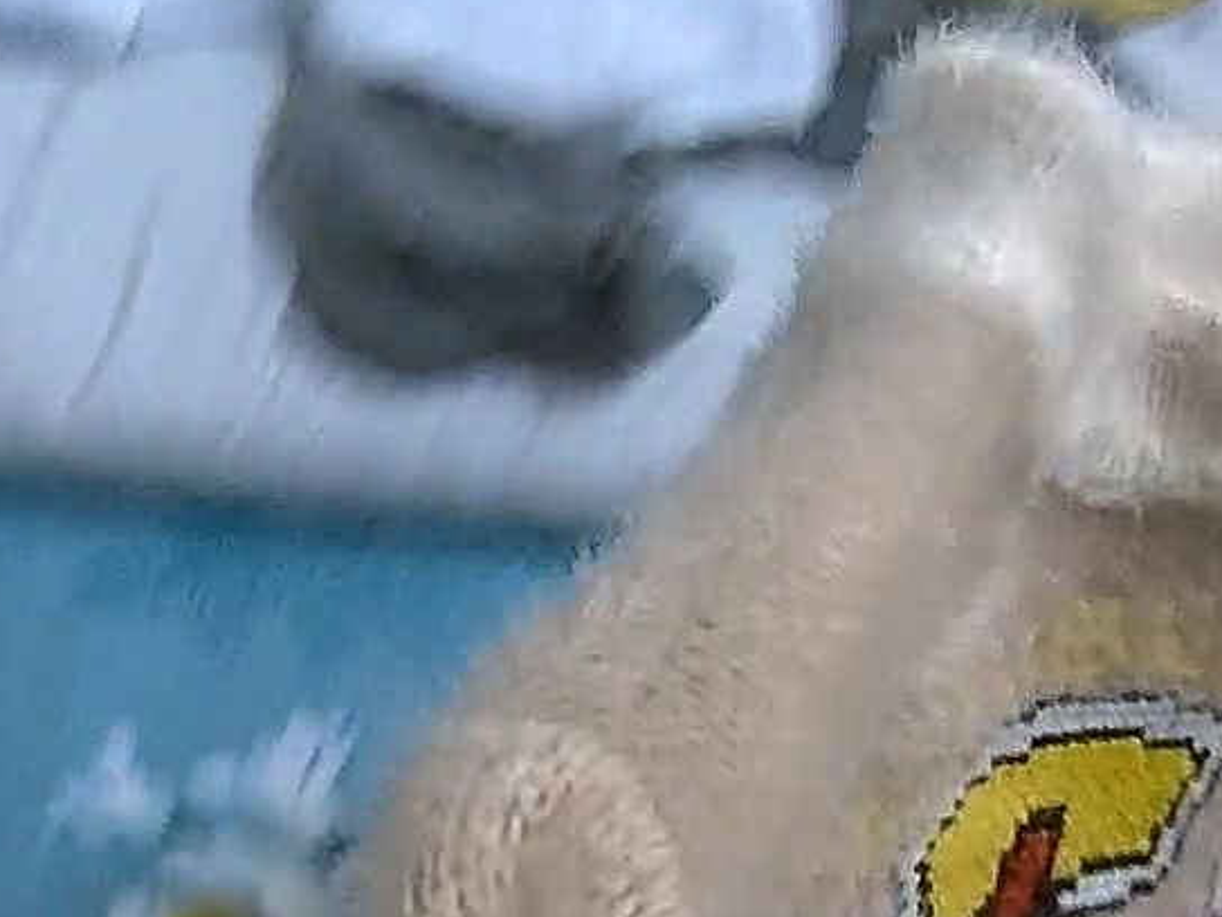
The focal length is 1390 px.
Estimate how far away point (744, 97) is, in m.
0.49
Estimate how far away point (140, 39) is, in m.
0.45
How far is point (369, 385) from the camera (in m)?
0.43
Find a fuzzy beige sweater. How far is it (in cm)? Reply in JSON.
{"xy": [1034, 661], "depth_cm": 14.7}
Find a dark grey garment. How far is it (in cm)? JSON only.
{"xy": [448, 243], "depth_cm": 41.7}
